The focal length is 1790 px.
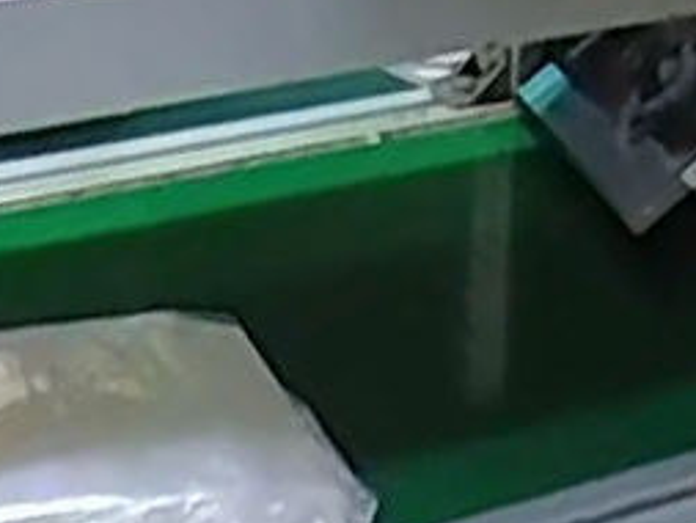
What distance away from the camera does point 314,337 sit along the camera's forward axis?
1175 millimetres

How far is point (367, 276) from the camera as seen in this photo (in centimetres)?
111.9

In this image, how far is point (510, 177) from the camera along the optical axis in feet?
3.192

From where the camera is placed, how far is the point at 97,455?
580 mm

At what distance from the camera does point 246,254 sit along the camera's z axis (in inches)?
46.87

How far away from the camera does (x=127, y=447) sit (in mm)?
585

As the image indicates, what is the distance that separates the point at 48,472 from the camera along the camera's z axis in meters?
0.572

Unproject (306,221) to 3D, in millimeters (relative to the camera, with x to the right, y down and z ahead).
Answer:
(-26, -25, 1137)

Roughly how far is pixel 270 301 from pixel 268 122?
23.2 centimetres

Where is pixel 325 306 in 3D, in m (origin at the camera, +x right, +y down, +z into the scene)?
(-0.014, 0.029, 1.159)

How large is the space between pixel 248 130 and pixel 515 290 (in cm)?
17.7

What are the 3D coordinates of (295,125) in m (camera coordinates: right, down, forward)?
(-0.028, -0.074, 0.971)

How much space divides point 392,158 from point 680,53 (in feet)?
0.510

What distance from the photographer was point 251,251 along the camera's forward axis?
118.6cm

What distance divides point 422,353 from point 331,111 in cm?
20.1

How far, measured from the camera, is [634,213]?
814 millimetres

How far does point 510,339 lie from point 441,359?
6.9cm

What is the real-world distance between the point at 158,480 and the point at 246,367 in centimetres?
9.8
